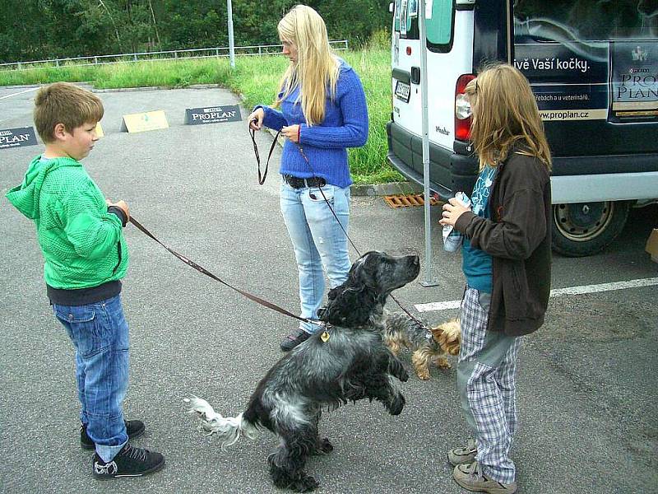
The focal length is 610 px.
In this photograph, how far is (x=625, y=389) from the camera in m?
3.68

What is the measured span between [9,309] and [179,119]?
10.6 meters

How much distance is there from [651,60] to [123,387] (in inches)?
187

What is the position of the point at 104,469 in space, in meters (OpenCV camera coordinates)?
(-1.11, 1.10, 3.04)

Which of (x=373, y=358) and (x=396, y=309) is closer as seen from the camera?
(x=373, y=358)

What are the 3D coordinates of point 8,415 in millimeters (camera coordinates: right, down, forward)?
(-1874, 984, 3582)

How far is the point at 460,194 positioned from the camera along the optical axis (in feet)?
8.88

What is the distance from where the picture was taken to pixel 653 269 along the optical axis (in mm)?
5402

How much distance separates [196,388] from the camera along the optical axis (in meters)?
3.83

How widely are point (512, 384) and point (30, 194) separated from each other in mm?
2346

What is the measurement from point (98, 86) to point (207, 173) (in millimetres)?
17863

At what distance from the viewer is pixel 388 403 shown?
10.1 ft

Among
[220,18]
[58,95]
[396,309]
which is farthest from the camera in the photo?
[220,18]

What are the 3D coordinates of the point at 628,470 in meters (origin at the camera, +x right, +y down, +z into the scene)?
(1.46, 1.09, 2.99)

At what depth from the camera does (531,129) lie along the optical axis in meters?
2.51

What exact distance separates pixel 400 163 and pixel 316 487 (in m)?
4.27

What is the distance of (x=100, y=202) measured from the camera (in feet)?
8.81

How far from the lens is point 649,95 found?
5.11m

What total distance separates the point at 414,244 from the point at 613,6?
2.67m

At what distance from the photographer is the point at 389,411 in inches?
122

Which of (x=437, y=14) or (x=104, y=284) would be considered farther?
(x=437, y=14)

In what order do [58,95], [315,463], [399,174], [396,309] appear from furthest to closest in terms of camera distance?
[399,174], [396,309], [315,463], [58,95]

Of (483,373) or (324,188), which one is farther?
(324,188)
